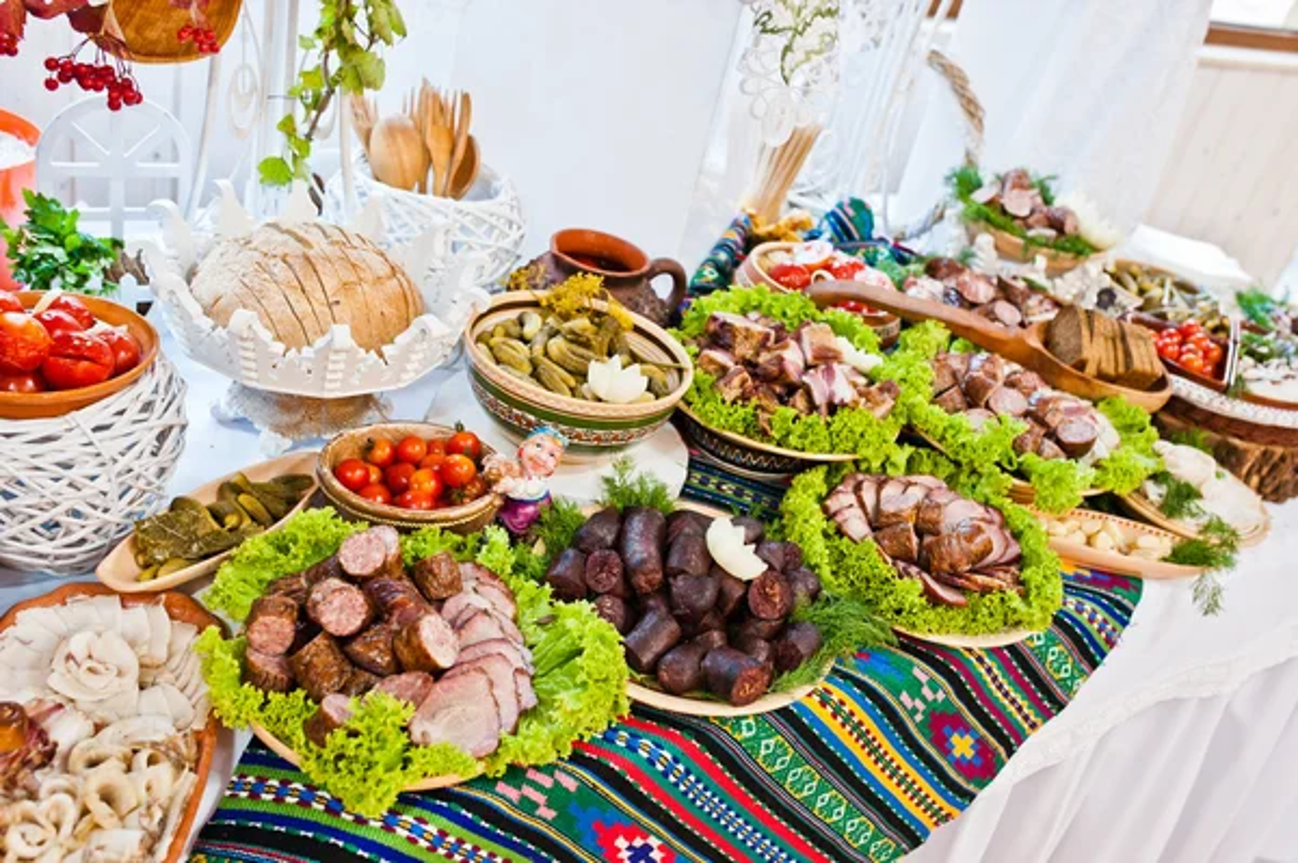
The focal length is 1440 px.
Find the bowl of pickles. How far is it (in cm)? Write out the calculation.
Position in the image: (576, 366)
Edges: (466, 340), (686, 390)
Apparent size = √((686 - 466)² + (390 - 340)²) = 226 px
Real size ≈ 24.7 cm
Distance = focal length × real size / apparent size = 1440 × 24.7 / 226 = 157.4 cm
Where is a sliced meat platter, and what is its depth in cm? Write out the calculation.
Position in the image: (396, 643)
Edges: (252, 611), (531, 673)
Apparent size = √((531 - 252)² + (673 - 611)²) = 286 px
Real size ≈ 23.9 cm
Distance = focal length × real size / apparent size = 1440 × 23.9 / 286 = 120.3 cm
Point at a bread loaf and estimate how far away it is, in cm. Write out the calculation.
Position in the image: (308, 284)
Edges: (197, 271), (422, 301)
Apparent size = √((422 - 197)² + (301 - 271)²) = 227 px
Real size ≈ 22.1 cm
Distance = focal length × real size / apparent size = 1440 × 22.1 / 227 = 140.2 cm
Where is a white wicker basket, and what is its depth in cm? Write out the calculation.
Position in the image: (321, 357)
Edges: (156, 293), (446, 357)
Apparent size = √((446 - 156)² + (357 - 293)²) = 297 px
Real size ≈ 28.3 cm
Distance = focal length × real size / apparent size = 1440 × 28.3 / 297 = 137.2 cm
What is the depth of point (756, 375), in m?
1.711
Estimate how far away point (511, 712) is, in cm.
121.0
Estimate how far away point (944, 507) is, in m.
1.589
